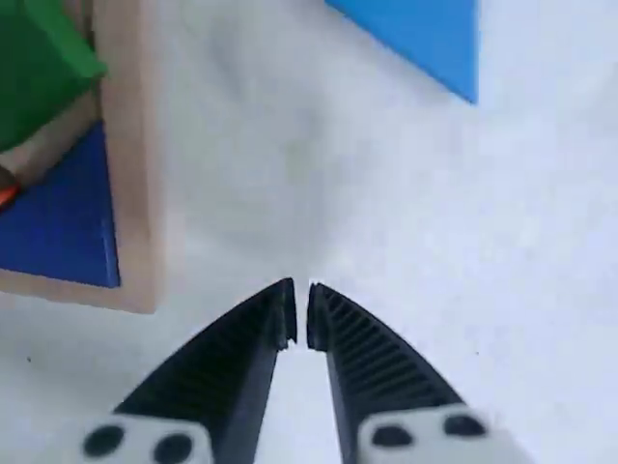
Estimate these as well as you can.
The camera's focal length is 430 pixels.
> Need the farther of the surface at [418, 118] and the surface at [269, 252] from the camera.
The surface at [269, 252].
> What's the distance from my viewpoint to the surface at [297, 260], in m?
0.129 meters.
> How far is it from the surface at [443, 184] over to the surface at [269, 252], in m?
0.053 meters.
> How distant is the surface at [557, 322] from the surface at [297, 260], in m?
0.082 meters.
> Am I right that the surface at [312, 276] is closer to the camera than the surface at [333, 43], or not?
Nope.
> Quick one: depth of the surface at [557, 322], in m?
0.135 meters.
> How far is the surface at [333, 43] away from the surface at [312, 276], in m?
0.066 meters.
